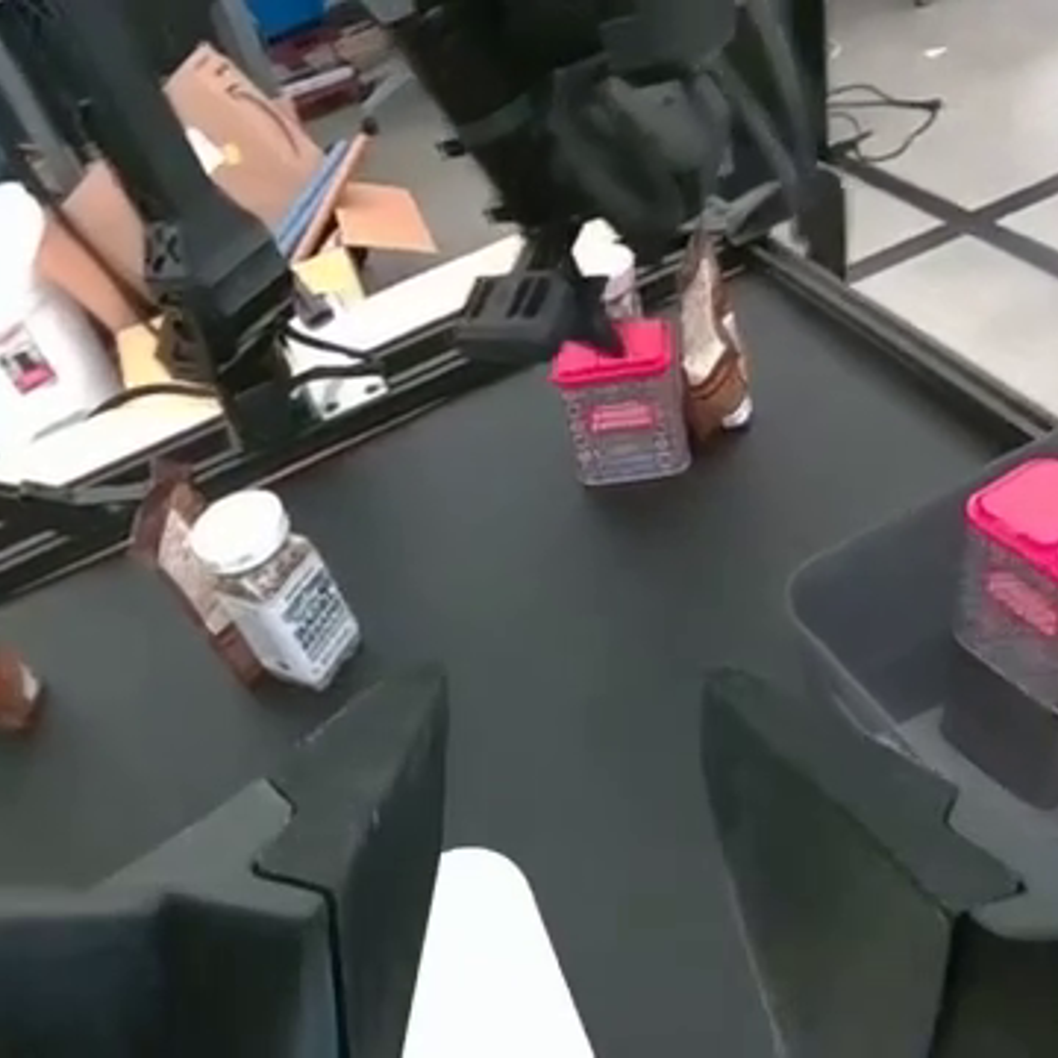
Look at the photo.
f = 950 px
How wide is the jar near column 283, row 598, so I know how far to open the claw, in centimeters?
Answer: 5.1 centimeters
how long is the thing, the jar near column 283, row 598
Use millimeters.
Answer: 110 millimeters
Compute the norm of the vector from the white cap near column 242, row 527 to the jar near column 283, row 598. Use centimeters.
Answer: 4.0 centimeters
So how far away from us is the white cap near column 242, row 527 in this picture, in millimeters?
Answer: 459 millimeters
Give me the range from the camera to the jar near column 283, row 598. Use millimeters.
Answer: 467 millimeters
